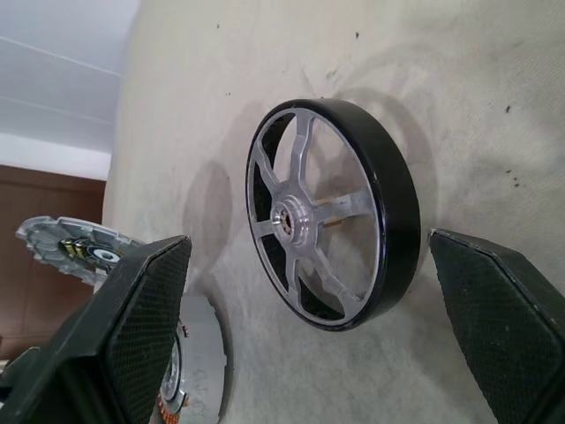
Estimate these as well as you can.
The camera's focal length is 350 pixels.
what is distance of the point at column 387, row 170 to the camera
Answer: 98 mm
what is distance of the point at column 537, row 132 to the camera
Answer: 85 mm
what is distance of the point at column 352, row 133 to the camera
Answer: 99 mm
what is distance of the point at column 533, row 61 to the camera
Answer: 87 mm
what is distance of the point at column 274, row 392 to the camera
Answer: 168 mm
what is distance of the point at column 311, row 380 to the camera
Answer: 148 mm
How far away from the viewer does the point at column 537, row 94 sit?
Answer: 86 mm
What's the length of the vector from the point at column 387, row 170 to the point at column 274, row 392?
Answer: 126 mm
